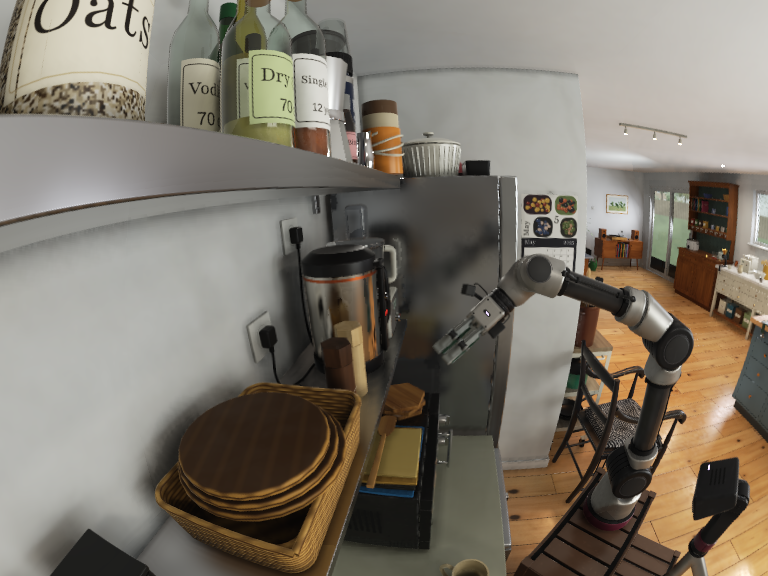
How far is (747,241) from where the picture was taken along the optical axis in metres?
2.935

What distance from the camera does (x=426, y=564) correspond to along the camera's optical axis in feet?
2.147

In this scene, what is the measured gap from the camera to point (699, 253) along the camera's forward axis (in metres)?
3.944

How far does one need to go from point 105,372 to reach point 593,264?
8084 millimetres

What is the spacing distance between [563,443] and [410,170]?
1.992 metres

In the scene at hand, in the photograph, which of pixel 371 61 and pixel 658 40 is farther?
pixel 371 61

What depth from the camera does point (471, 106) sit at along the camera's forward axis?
53.49 inches

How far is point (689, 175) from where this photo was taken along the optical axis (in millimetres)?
4303

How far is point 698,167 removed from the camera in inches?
135.82

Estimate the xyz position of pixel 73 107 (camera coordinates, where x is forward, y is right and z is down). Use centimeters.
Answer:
(8.3, -13.7, -8.0)

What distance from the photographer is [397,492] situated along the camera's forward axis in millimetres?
639

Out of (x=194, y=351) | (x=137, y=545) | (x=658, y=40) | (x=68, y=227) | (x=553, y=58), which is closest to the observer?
(x=68, y=227)

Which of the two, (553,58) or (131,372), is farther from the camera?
(553,58)

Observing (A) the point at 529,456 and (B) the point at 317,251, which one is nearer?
(B) the point at 317,251

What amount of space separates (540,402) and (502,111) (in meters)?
1.612

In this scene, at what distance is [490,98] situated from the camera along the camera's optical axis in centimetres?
133.0

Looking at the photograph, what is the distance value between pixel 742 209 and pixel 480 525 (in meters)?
6.324

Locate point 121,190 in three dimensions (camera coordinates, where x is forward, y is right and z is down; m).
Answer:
(0.097, -0.104, -0.038)

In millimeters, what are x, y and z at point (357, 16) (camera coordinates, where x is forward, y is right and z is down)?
(813, -86, -878)

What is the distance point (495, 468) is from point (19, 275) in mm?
1254

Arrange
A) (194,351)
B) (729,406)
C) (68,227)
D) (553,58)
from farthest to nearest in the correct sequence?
(729,406) → (553,58) → (194,351) → (68,227)

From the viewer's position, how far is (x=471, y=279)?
39.96 inches

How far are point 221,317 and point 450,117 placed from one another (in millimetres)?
1356
